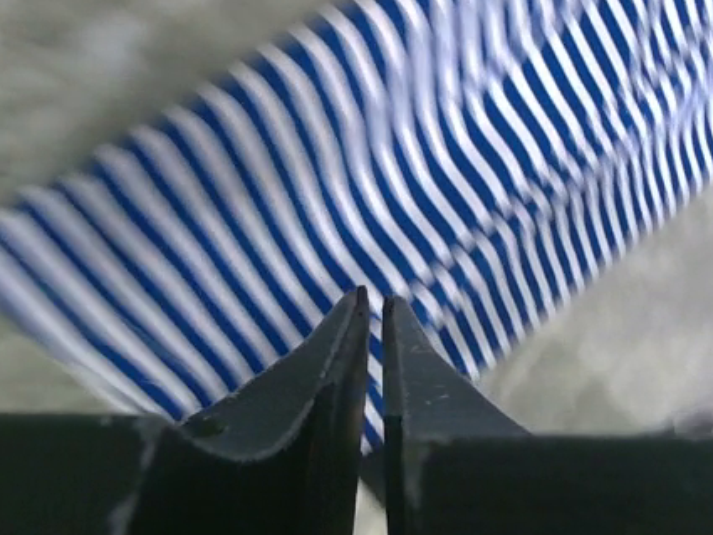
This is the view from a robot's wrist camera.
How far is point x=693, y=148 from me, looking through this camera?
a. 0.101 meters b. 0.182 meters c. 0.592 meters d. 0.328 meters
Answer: d
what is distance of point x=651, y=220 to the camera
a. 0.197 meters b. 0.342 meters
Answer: b
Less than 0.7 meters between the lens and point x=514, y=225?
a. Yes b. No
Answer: a
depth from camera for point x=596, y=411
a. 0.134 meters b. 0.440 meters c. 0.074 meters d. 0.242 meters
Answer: b
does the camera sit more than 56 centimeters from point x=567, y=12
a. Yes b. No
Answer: b
